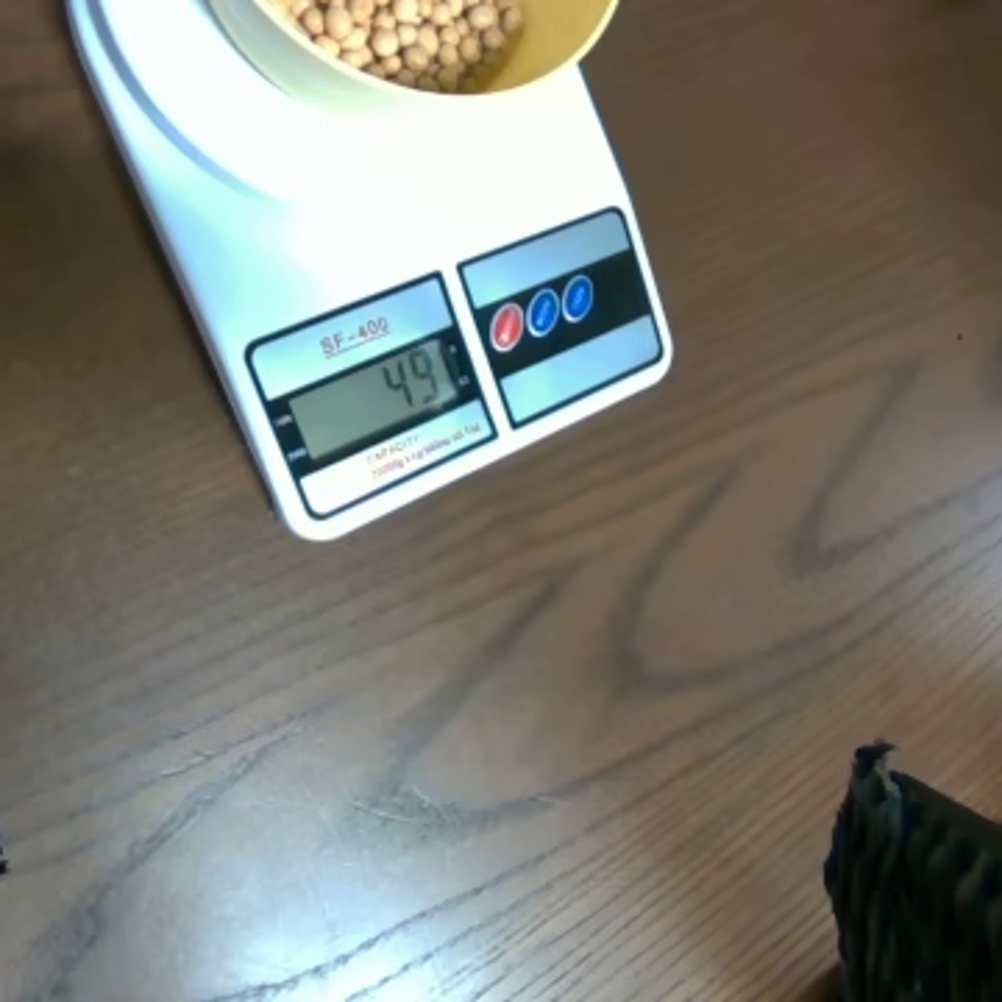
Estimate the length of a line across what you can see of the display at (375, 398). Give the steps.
True size ≈ 5.0 cm
Endpoints: (301, 429), (446, 370)
Size in the image = √((446 - 301)² + (429 - 370)²) = 157 px
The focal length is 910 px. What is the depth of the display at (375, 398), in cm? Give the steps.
Depth = focal length × true size / size in the image = 910 × 5.0 / 157 = 29.0 cm
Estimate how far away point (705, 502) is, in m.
0.34
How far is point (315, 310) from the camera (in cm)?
26.3
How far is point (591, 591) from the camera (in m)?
0.32
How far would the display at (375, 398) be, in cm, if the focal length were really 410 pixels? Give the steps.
Depth = focal length × true size / size in the image = 410 × 5.0 / 157 = 13.1 cm
